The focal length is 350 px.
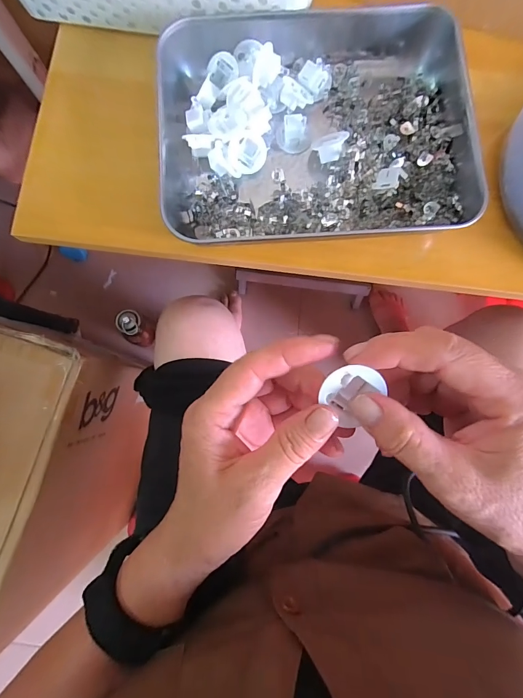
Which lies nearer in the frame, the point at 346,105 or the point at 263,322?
the point at 346,105

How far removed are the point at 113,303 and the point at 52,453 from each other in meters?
0.523

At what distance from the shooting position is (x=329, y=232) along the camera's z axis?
0.308 m

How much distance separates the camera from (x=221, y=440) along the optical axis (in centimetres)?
17.6

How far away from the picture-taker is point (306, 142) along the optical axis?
12.67 inches

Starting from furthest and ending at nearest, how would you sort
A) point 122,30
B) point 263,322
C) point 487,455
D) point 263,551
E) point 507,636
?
point 263,322
point 122,30
point 263,551
point 507,636
point 487,455

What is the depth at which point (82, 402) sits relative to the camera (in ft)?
1.263

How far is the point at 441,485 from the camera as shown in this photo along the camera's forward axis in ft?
0.507

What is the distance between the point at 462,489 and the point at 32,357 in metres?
0.393

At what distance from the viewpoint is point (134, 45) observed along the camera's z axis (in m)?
0.368

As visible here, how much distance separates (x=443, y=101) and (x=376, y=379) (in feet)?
0.963

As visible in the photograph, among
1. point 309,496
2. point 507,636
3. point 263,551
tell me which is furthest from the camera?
point 309,496

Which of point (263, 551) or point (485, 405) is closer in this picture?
point (485, 405)

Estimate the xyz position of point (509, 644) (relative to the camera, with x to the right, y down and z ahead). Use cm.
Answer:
(12.0, 14.3, 17.0)

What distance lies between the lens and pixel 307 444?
0.169m

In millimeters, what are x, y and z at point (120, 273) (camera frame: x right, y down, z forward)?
(-333, -179, 837)

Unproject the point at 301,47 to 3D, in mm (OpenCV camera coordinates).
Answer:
(37, -279, 327)

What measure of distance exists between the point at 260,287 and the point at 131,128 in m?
0.457

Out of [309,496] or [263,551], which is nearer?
[263,551]

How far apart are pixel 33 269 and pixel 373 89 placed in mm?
888

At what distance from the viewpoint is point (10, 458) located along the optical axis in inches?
14.03

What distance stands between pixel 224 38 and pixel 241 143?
96 millimetres

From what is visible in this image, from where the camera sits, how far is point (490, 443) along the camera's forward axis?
15.1 cm
